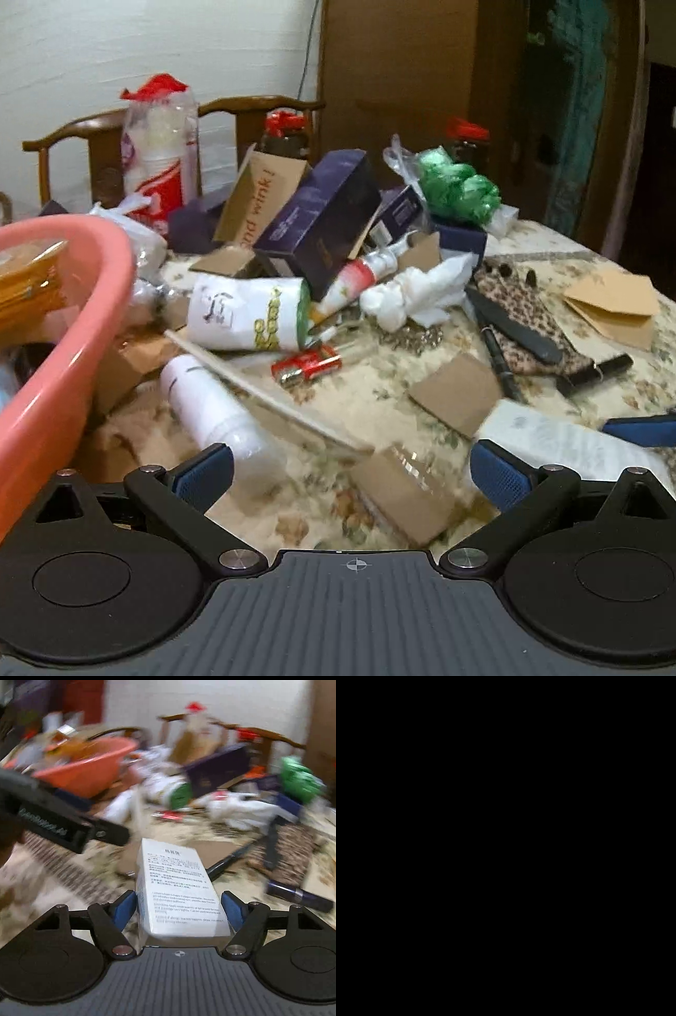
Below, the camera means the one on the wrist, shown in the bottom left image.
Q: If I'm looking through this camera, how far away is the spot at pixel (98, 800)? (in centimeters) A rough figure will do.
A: Around 37 cm.
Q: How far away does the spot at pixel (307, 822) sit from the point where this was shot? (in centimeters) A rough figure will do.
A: Looks like 35 cm.
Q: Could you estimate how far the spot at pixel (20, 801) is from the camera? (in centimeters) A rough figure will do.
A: Its depth is about 9 cm.
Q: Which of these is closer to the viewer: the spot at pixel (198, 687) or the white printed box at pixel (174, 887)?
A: The white printed box at pixel (174, 887), by the look of it.
